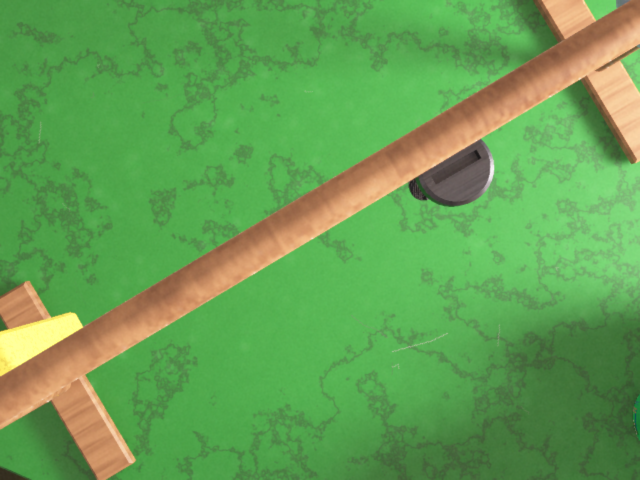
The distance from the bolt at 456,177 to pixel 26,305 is 405 millimeters.
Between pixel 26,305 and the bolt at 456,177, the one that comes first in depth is the bolt at 456,177.
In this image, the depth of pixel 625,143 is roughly 601 millimeters.
